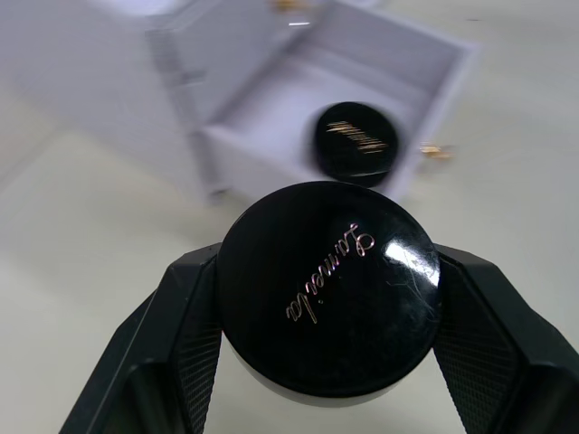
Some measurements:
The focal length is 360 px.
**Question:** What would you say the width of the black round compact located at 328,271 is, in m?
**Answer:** 0.046 m

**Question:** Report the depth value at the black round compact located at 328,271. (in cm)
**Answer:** 7.5 cm

